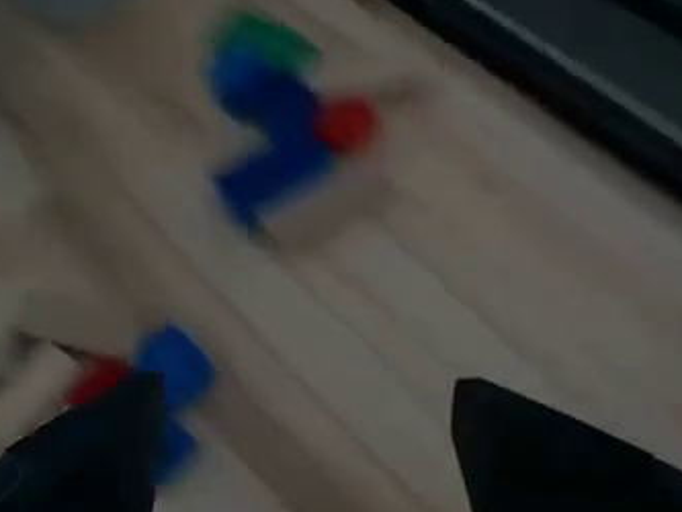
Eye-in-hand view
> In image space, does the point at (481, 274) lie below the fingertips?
No.
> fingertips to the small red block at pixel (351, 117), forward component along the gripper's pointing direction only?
Roughly 307 mm.
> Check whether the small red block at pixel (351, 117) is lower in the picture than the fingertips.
No.
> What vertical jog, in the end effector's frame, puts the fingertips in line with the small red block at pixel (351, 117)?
10 mm up.
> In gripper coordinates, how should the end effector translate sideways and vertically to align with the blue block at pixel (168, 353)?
55 mm left and 99 mm down.
